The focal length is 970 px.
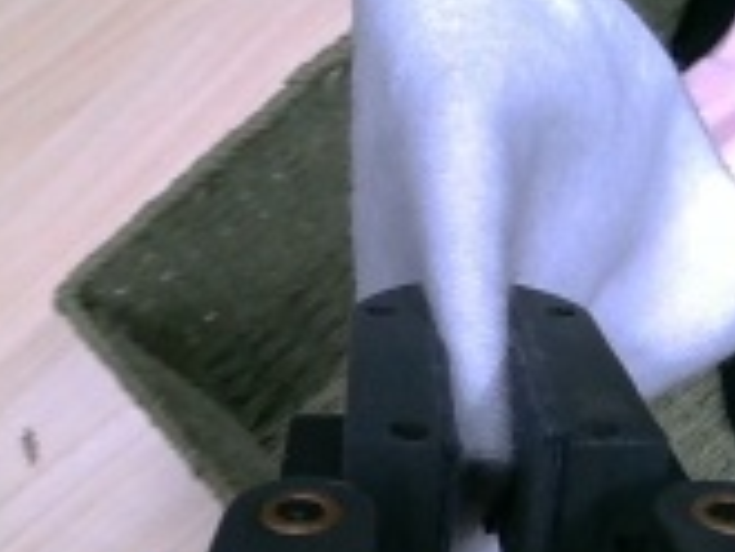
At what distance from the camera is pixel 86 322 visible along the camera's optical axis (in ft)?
0.928

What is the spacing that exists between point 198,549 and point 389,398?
31.3 cm

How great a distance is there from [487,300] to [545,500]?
0.030 meters

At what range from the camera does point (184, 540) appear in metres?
0.380

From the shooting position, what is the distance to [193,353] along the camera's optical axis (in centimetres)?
37.5

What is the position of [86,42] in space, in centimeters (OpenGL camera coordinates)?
(-12.4, 10.3, -44.5)

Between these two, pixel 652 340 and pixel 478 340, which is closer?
pixel 478 340

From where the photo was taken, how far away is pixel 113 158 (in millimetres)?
429

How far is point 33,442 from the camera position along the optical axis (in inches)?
15.74

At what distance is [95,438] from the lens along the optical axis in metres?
0.396

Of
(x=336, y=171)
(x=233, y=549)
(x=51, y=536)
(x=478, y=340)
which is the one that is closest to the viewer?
(x=233, y=549)

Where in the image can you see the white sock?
(545, 211)

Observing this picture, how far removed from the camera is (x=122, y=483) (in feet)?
1.278

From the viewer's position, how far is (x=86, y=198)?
426 mm

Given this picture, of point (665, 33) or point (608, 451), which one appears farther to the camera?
point (665, 33)

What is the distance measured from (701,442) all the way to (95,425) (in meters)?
0.241

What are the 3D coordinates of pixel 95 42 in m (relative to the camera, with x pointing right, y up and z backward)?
(-0.120, 0.103, -0.445)

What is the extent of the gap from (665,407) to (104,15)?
0.972 ft
